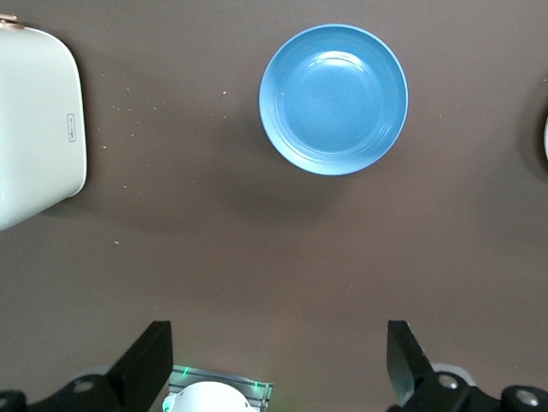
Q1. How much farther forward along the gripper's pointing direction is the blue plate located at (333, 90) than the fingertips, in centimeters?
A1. 35.1

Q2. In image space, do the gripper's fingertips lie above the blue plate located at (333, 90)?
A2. no

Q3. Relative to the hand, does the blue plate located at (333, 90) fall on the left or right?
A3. right

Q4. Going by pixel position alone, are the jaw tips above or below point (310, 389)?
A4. above

